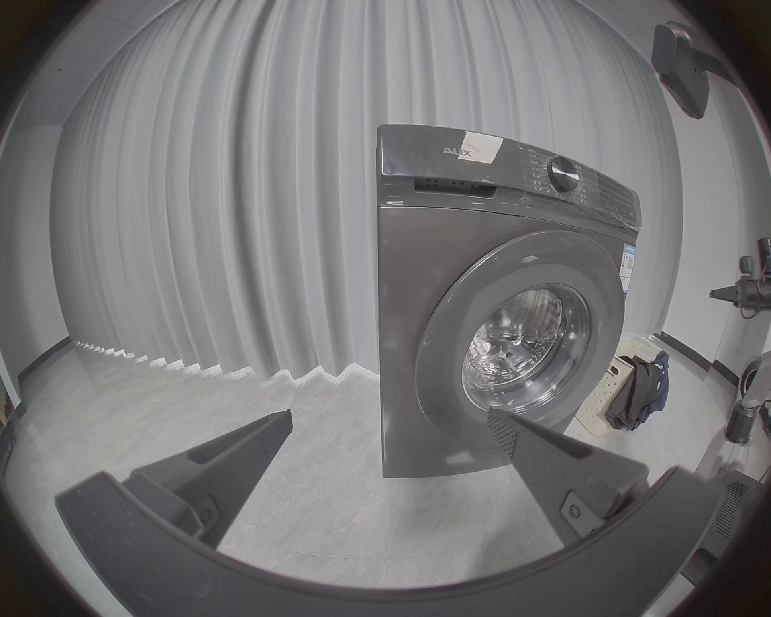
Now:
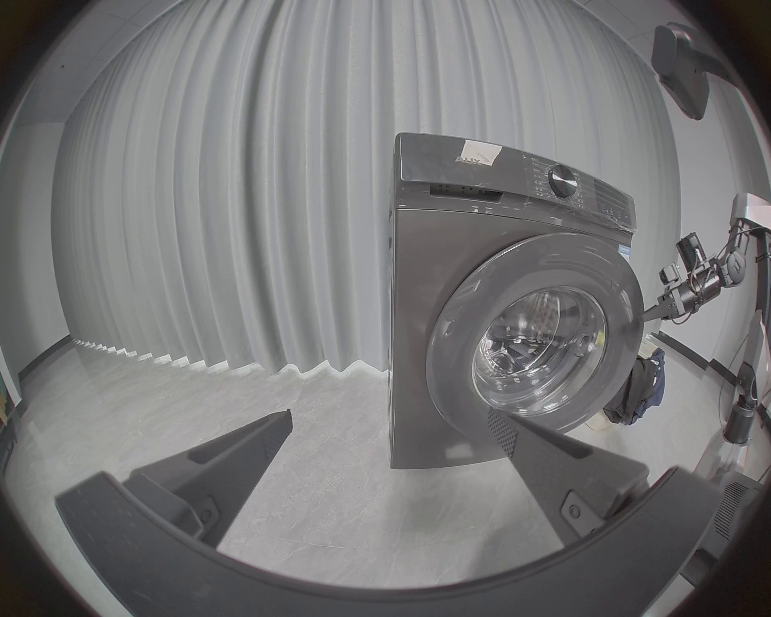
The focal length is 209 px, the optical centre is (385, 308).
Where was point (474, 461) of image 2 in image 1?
[470, 469]
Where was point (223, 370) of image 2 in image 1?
[217, 373]
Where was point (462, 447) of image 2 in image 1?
[461, 454]
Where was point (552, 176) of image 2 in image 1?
[551, 169]
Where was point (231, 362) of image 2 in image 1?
[224, 366]
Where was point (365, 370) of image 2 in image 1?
[361, 373]
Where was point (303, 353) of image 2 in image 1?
[295, 358]
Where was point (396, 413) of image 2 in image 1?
[385, 423]
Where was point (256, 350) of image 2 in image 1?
[248, 354]
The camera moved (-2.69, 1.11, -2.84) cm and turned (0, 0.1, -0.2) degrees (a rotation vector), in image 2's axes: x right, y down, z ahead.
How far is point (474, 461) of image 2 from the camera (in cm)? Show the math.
Same point in image 1: (470, 469)
Lens distortion: too large to triangulate
Depth ≈ 54.2 cm
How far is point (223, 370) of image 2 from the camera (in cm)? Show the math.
Same point in image 1: (217, 373)
Lens distortion: too large to triangulate
Depth ≈ 98.4 cm
